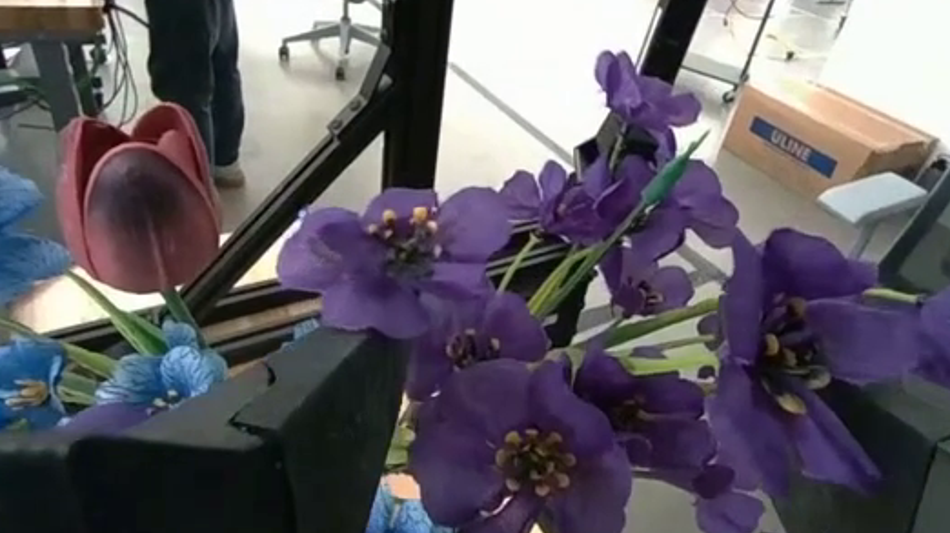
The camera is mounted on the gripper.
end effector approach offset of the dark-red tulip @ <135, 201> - 2.9 cm
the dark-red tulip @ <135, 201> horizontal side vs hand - Left
